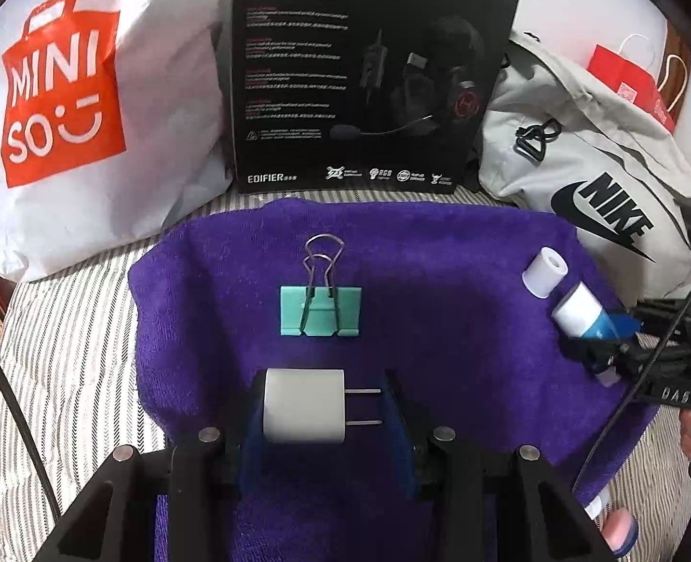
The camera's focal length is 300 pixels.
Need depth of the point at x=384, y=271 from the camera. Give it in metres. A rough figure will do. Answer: 0.19 m
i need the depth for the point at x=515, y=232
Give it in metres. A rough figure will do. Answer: 0.22 m
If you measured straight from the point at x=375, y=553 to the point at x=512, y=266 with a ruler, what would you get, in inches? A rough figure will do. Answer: 9 in
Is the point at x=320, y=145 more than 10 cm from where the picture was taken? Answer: yes
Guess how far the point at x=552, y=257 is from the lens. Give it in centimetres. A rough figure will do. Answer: 19 cm
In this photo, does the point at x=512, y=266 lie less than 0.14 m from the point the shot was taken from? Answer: no
